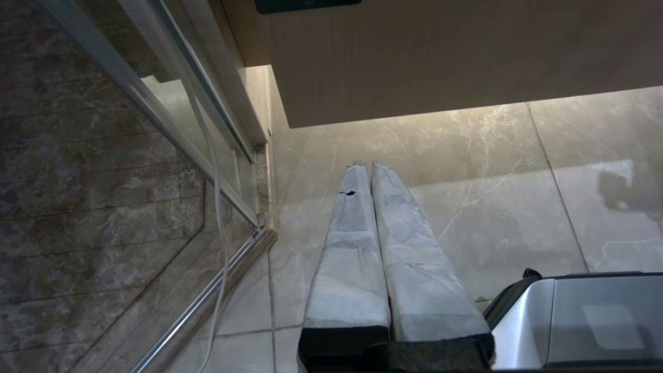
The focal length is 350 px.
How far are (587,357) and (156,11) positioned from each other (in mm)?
571

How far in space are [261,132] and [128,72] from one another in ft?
1.284

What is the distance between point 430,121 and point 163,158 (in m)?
0.561

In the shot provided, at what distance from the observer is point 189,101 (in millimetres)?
383

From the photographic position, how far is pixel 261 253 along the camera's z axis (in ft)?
2.121

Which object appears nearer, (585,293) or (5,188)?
(585,293)

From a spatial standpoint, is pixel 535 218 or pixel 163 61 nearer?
pixel 163 61

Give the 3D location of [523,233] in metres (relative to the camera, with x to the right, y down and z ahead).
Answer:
(0.364, 0.089, 0.652)

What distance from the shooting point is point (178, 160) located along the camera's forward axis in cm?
70.2

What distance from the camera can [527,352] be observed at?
1.215 feet

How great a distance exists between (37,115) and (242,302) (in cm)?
61.4

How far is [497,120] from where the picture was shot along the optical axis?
74.3 centimetres

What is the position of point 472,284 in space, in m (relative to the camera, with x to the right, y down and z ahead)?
(0.254, 0.178, 0.621)

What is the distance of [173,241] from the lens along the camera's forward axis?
0.639 m

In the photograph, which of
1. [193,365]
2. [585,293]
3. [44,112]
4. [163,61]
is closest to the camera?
[163,61]

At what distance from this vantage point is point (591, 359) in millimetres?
354

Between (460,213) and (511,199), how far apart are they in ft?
0.353

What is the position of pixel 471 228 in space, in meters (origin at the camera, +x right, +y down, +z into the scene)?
(0.268, 0.082, 0.659)

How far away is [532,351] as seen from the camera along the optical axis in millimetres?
370

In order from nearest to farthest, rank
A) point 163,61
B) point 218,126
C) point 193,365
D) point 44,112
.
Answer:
point 163,61
point 218,126
point 193,365
point 44,112

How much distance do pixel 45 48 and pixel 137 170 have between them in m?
0.418

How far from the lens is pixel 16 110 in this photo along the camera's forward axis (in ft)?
2.522
